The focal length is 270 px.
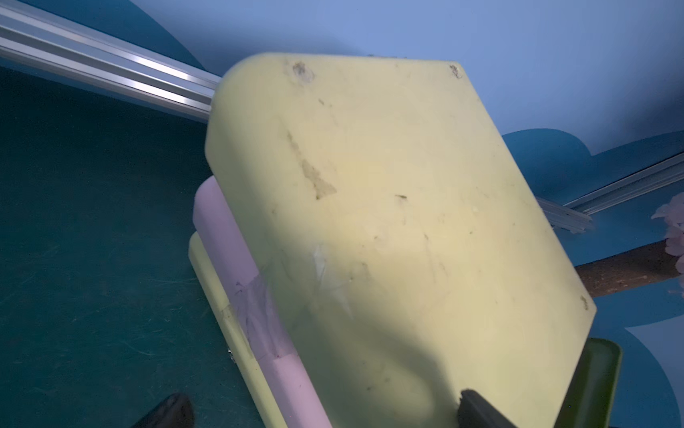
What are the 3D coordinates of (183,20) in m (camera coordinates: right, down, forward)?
(-0.157, -0.177, 0.271)

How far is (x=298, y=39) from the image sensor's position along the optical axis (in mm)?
300

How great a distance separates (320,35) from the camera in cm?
30.0

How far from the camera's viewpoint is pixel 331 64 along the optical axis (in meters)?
0.14

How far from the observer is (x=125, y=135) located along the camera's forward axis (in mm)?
293

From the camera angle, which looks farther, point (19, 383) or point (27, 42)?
point (27, 42)

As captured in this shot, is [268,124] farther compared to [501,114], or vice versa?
[501,114]

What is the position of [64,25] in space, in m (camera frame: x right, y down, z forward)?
(-0.240, -0.152, 0.230)

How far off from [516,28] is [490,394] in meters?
0.36

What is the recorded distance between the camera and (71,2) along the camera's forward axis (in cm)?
24.5

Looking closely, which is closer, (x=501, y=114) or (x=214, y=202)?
(x=214, y=202)

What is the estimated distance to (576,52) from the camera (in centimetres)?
35.9

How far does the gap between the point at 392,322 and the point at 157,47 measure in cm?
34.9

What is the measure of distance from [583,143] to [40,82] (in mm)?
776

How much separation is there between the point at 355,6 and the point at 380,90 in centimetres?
18.5

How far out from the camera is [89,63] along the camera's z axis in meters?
0.24

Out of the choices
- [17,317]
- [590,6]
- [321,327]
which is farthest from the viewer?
[590,6]

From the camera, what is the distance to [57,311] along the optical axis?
0.671ft

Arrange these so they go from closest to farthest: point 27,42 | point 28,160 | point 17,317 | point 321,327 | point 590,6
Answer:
1. point 321,327
2. point 17,317
3. point 27,42
4. point 28,160
5. point 590,6

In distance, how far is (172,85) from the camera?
262 millimetres

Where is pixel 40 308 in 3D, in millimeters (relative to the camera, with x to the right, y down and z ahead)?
(-249, 72, 200)

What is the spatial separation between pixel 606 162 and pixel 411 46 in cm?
52.2

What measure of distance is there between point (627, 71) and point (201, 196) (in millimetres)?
538
